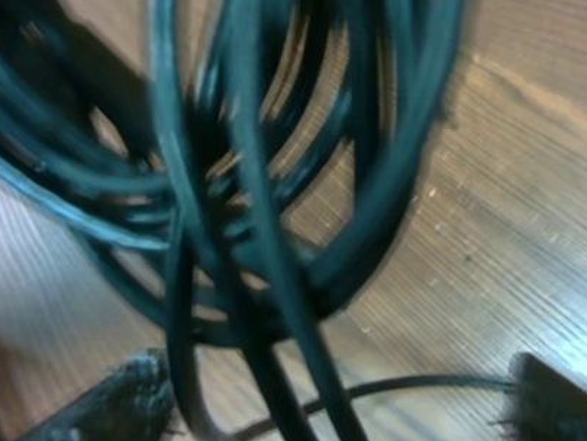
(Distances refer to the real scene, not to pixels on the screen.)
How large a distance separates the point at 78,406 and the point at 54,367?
28.6cm

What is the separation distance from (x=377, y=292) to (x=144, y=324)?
0.493ft

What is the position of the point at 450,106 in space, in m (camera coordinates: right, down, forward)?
(0.091, -0.066, 0.262)

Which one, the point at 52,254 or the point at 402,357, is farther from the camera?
the point at 52,254

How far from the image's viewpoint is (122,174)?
0.291 feet

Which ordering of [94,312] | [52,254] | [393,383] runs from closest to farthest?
[393,383]
[94,312]
[52,254]

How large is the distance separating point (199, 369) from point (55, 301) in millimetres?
134

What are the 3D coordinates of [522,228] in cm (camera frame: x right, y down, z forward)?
(11.3, 0.4, 22.0)

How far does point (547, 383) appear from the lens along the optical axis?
77 millimetres

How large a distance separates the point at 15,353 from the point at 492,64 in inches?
14.26

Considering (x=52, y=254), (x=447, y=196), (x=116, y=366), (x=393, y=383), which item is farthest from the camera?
(x=52, y=254)

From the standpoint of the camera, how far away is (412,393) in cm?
21.8

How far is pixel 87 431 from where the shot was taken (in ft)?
0.222

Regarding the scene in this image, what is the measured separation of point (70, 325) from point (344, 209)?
0.200m

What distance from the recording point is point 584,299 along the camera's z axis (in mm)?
197

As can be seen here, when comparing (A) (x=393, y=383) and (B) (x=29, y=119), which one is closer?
(B) (x=29, y=119)

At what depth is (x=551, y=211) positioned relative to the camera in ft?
0.711

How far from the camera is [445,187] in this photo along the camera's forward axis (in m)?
0.246

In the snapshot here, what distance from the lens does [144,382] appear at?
0.279 feet

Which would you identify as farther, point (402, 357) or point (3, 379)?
point (3, 379)

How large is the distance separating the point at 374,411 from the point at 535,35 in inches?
8.82

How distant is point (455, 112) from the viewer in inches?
10.20

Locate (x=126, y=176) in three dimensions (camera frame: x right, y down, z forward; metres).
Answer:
(-0.030, -0.008, 0.088)
